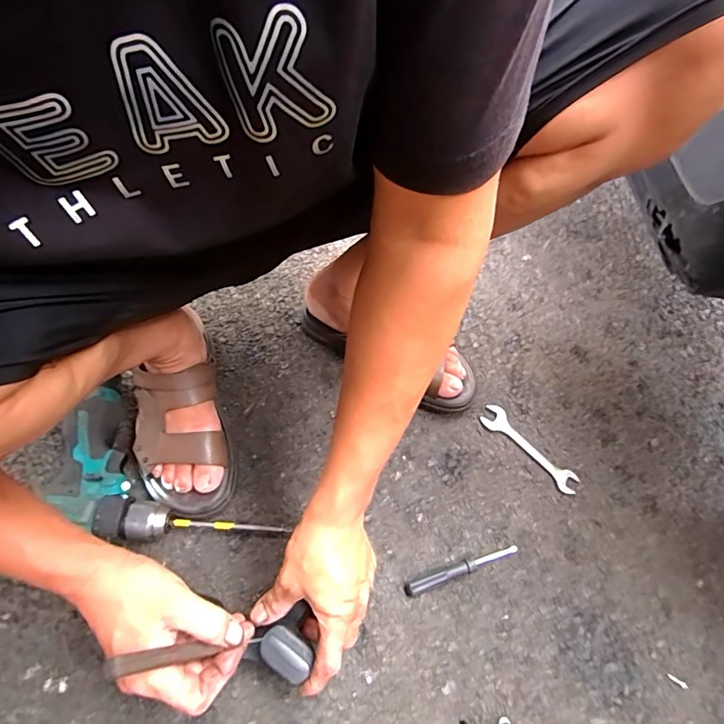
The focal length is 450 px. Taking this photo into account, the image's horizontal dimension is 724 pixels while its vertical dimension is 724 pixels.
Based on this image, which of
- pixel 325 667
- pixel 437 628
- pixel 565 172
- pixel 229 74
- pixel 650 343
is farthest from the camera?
pixel 650 343

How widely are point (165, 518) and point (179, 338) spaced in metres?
0.190

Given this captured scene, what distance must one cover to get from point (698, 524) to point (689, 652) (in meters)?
0.142

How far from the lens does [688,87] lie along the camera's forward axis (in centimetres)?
27.4

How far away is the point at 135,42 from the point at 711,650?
2.215 ft

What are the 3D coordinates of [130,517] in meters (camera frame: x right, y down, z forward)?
(-0.236, 0.158, 0.456)

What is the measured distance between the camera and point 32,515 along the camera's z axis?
12.69 inches

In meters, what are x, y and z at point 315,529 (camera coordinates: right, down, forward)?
(-0.037, 0.134, 0.358)

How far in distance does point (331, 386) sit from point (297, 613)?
0.902ft

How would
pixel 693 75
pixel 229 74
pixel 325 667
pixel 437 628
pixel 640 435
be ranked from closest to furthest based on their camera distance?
pixel 229 74 < pixel 693 75 < pixel 325 667 < pixel 437 628 < pixel 640 435

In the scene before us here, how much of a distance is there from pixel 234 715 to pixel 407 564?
21.3cm

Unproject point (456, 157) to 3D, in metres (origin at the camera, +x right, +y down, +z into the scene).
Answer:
(0.046, -0.100, 0.220)

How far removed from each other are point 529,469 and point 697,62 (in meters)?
0.423

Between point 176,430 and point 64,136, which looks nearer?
point 64,136

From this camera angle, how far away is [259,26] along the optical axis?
155 millimetres

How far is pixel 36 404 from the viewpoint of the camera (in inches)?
9.52

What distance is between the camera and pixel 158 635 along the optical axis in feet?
1.052

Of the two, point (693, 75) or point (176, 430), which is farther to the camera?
point (176, 430)

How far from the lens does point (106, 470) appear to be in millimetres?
485

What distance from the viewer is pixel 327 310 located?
1.877 ft

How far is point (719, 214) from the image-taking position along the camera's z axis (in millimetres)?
443

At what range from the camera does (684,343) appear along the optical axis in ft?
2.176
